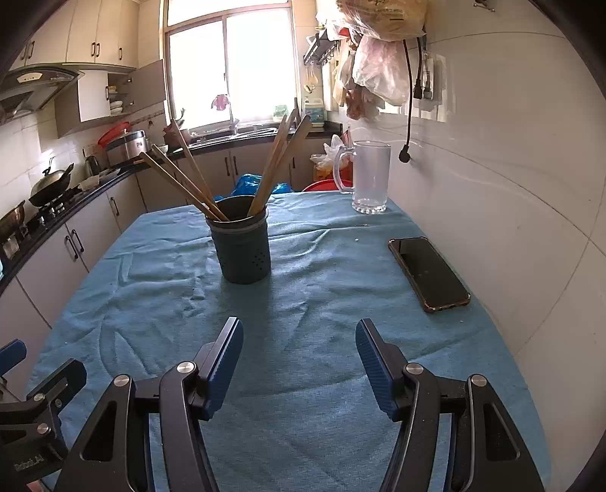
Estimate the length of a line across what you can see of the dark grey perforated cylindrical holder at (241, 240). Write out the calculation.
Actual size ≈ 12.5 cm
Opposite edges: (230, 197), (256, 281)
Size in the image = √((256 - 230)² + (281 - 197)²) = 88 px
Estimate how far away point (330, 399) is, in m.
0.18
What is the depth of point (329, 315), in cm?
26.9
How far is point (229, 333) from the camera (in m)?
0.10
